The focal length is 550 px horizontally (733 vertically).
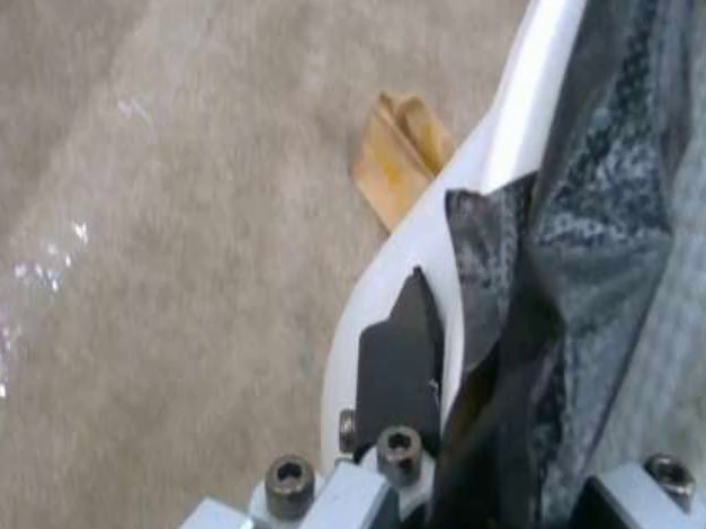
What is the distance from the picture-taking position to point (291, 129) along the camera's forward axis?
2.364 ft

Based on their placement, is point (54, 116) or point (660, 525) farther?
point (54, 116)

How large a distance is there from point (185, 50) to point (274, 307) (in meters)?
0.29

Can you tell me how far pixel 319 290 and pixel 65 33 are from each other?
1.176 feet

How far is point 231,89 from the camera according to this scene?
71.2cm

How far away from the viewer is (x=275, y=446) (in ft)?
1.70

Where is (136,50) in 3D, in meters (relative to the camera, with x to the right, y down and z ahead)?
(-0.254, -0.189, 0.680)

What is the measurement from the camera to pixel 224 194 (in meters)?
0.63

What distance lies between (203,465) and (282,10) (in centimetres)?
52.8

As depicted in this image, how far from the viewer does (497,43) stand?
1.04 metres

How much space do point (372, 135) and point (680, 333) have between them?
605 millimetres

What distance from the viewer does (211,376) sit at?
52.9 cm

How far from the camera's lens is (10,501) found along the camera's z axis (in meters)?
0.42

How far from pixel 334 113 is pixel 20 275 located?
40.9 centimetres

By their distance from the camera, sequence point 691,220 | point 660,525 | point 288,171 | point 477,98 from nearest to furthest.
point 660,525 < point 691,220 < point 288,171 < point 477,98

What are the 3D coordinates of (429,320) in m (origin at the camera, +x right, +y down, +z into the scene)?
(0.017, 0.009, 0.121)

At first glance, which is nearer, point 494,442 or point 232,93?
point 494,442

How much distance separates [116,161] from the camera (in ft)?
1.97

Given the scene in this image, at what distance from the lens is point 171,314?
54.4cm

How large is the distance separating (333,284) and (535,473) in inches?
21.91

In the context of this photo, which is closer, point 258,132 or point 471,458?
point 471,458

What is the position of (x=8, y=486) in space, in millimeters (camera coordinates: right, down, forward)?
(-264, 129, 430)

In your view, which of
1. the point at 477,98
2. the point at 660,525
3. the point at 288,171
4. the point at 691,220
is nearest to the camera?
the point at 660,525
